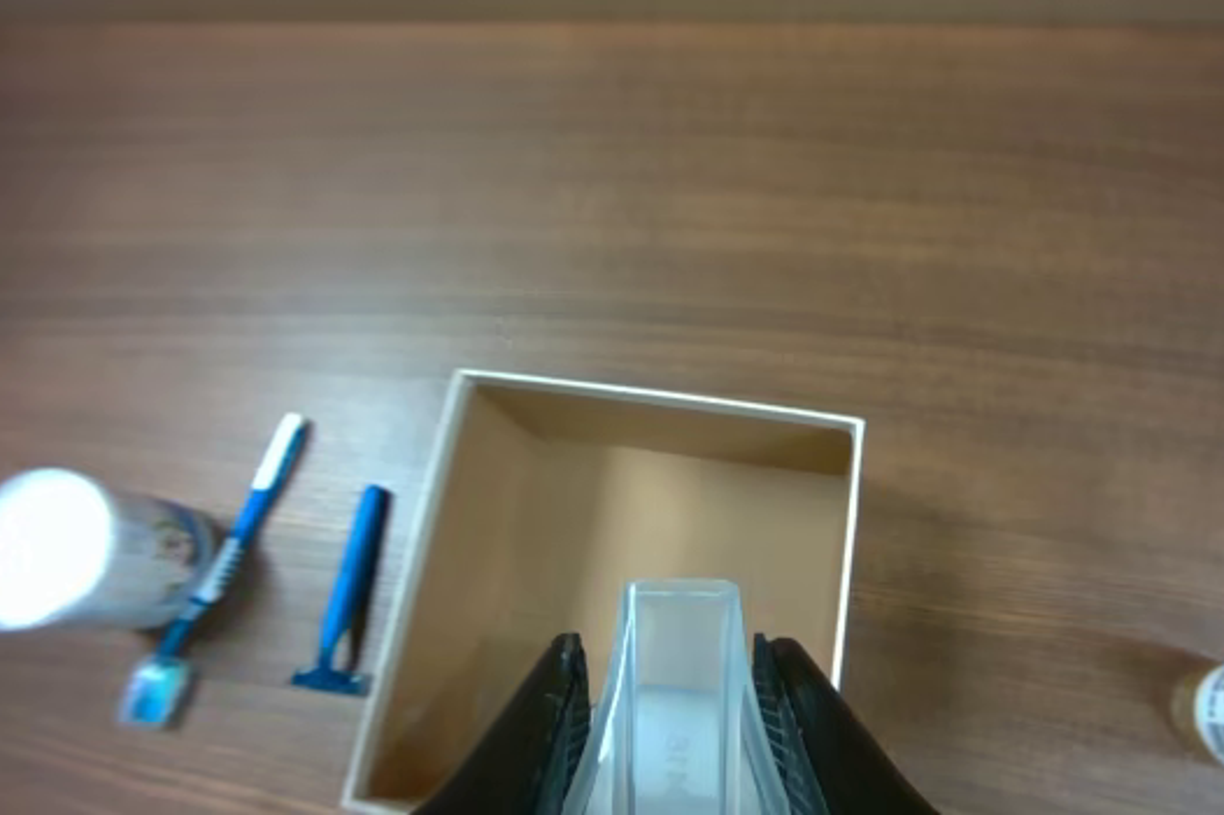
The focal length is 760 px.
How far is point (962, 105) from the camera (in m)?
0.481
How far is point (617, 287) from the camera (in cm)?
46.8
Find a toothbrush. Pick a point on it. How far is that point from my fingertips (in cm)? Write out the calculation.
Where the fingertips would meet: pixel (692, 670), depth ~ 9.5 cm
Toothbrush: pixel (166, 674), depth ~ 41.9 cm
Forward = object depth - fingertip depth = 41.9 - 9.5 = 32.4 cm
Right of the fingertips ~ -29.5 cm
Down from the fingertips ~ 12.3 cm
Straight-line distance = sqrt(forward**2 + right**2 + down**2) = sqrt(32.4**2 + (-29.5)**2 + 12.3**2) = 45.5 cm
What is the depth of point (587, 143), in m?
0.507
